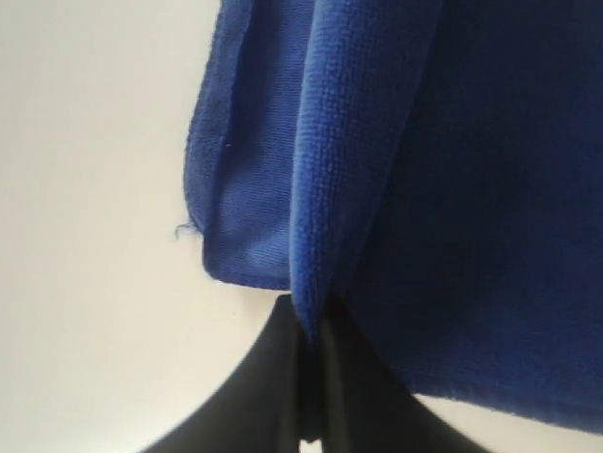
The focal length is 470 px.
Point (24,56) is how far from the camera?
Approximately 34.3 cm.
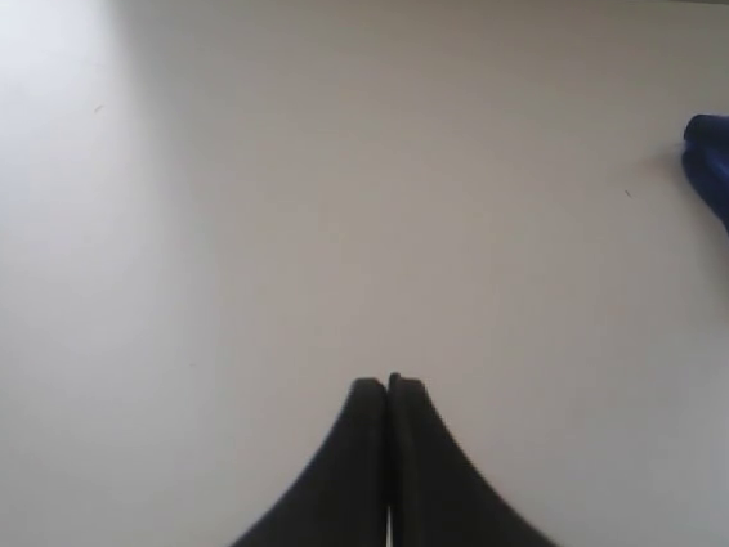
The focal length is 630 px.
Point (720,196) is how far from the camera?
Approximately 38.3 cm.
